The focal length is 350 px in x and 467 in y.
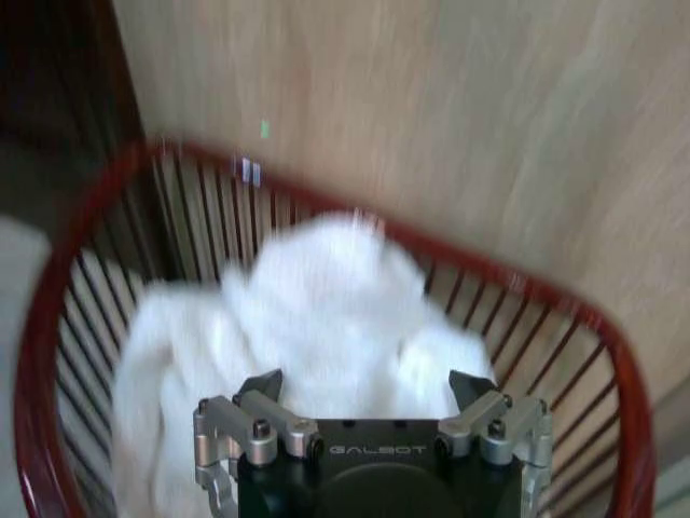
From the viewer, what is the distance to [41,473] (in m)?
0.148

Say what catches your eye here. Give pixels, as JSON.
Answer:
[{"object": "hamper", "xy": [603, 324]}, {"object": "towel", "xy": [323, 292]}]

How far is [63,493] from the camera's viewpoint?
0.146 m

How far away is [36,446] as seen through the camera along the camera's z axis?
0.503 feet

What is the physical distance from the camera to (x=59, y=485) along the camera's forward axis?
5.85 inches
